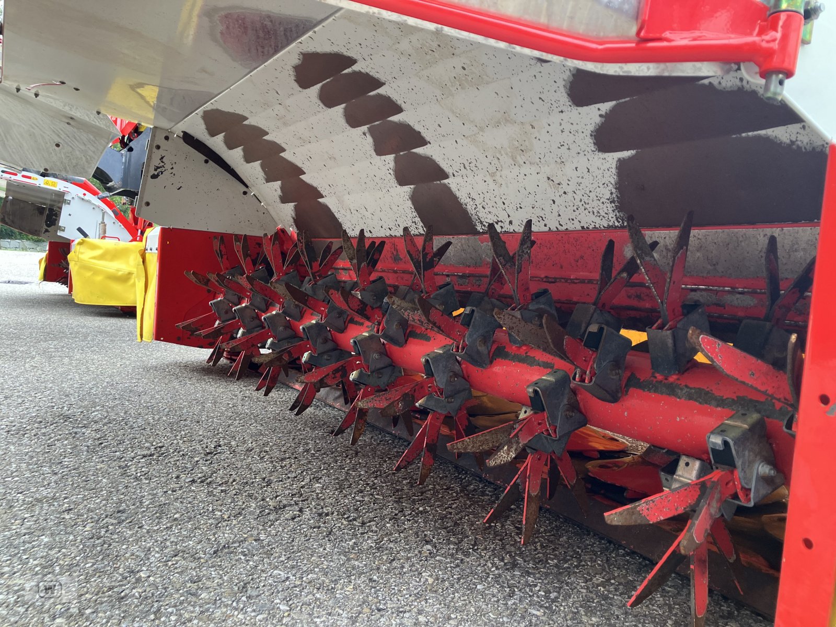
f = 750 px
distance camera the rusty steel tine seen at 677,270
Use a full sentence. -> The rusty steel tine seen at 677,270 is at a depth of 107.6cm.
